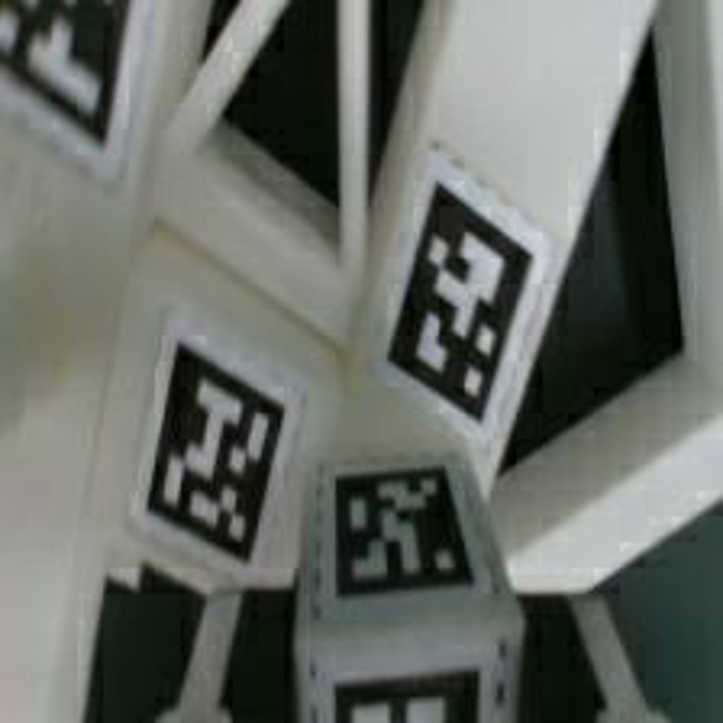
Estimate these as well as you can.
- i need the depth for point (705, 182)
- 16.5 centimeters
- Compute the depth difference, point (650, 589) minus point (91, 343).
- 12.8 centimeters
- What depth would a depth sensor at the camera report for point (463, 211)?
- 8.9 centimeters
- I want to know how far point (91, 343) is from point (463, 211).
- 6.6 centimeters
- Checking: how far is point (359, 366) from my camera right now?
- 9.4 centimeters
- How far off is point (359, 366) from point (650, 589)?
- 18.1 centimeters
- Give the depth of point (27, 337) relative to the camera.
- 8.8 centimeters
